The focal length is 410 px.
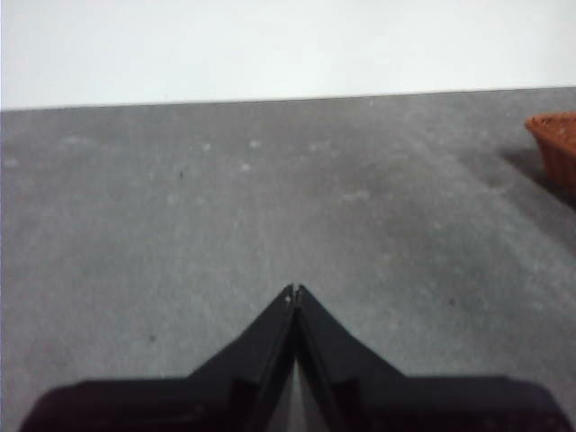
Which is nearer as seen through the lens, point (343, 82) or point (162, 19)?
point (162, 19)

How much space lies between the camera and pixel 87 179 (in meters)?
0.47

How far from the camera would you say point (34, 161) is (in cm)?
50.6

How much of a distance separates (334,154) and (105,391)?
497 millimetres

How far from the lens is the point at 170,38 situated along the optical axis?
65.5 cm

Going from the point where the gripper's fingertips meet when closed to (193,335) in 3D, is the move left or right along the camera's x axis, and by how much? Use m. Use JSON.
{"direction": "left", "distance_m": 0.070}

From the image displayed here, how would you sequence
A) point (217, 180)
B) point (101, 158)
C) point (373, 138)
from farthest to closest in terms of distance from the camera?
point (373, 138)
point (101, 158)
point (217, 180)

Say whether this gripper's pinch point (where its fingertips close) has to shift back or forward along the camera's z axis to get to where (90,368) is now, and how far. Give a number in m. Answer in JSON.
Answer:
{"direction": "forward", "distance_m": 0.125}

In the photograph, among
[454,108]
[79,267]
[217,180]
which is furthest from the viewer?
[454,108]

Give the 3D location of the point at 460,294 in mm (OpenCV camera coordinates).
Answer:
(128, 61, 318)

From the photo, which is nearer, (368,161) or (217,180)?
(217,180)

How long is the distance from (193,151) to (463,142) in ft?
1.22

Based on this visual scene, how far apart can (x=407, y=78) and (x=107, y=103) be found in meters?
0.53

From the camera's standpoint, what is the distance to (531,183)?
47.6 centimetres

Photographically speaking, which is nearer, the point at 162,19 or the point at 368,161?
the point at 368,161

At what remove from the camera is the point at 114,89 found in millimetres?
681

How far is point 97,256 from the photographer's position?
35.1 centimetres

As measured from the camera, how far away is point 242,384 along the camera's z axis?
0.06 metres

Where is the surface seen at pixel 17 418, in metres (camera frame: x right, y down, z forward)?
(-0.156, 0.113, 0.228)

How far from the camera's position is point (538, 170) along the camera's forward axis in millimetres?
504

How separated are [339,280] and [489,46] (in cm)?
64.4

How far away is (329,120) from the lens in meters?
0.64

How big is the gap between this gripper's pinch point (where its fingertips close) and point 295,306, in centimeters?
2.0

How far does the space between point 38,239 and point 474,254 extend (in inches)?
15.36

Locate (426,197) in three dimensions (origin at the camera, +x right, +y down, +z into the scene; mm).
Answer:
(143, -21, 445)

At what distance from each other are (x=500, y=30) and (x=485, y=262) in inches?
22.82

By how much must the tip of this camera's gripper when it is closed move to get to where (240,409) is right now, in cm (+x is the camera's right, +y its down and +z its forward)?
(-0.8, 0.1, -7.3)
